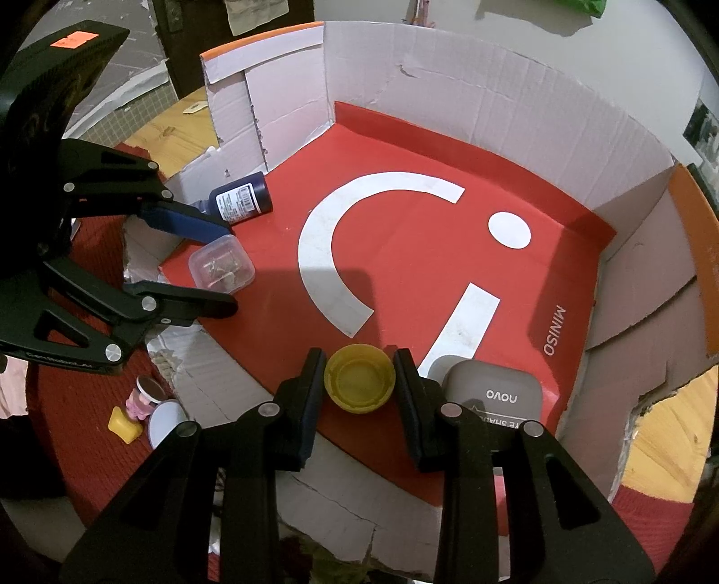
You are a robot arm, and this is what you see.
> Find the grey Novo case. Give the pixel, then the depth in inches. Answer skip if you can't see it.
[494, 391], 3.8 in
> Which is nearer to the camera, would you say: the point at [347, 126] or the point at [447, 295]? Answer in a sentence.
Pretty sure it's the point at [447, 295].
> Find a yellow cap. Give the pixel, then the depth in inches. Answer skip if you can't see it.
[360, 376], 4.5 in
